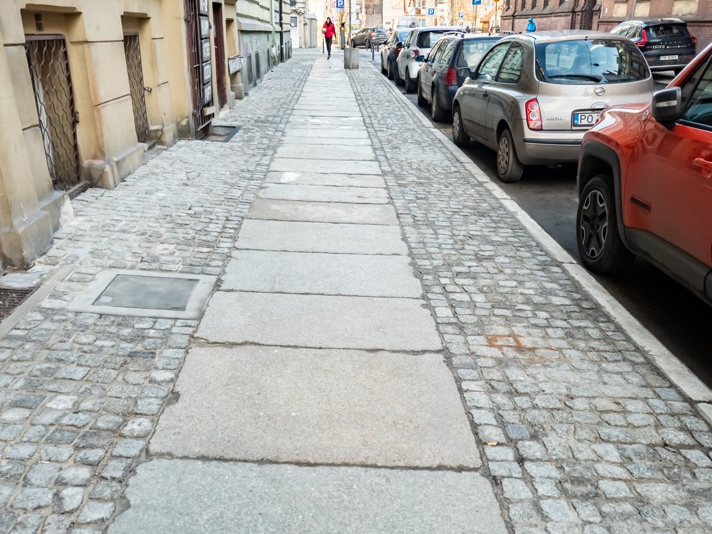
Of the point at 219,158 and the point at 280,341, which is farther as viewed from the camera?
the point at 219,158

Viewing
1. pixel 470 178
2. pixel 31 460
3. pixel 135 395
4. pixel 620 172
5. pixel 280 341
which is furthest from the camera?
pixel 470 178

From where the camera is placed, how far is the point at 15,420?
3.10 m

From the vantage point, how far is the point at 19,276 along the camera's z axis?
15.7ft

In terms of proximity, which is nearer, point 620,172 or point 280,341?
point 280,341

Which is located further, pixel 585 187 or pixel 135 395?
pixel 585 187

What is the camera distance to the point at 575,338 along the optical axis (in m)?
4.21

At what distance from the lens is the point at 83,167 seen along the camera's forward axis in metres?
7.24

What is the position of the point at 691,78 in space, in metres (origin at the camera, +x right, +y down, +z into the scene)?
(2.20, -1.23, 4.26)

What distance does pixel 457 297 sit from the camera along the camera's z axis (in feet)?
15.7

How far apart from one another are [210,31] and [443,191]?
7.07 meters

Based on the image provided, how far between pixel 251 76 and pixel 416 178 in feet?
39.9

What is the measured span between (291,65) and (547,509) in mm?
28290

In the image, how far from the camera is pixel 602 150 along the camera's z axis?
5.12m

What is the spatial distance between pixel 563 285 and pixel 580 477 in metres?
2.40

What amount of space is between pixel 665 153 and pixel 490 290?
1.52 m

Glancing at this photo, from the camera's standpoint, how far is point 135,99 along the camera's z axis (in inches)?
361

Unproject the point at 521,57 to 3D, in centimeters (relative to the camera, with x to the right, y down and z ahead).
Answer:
(217, -275, 847)

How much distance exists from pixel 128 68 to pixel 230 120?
4079 millimetres

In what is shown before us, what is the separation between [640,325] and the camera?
438cm

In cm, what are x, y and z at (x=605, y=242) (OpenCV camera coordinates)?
(198, -19, 516)

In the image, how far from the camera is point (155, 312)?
14.2 feet

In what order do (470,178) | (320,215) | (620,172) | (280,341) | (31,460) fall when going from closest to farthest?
(31,460)
(280,341)
(620,172)
(320,215)
(470,178)
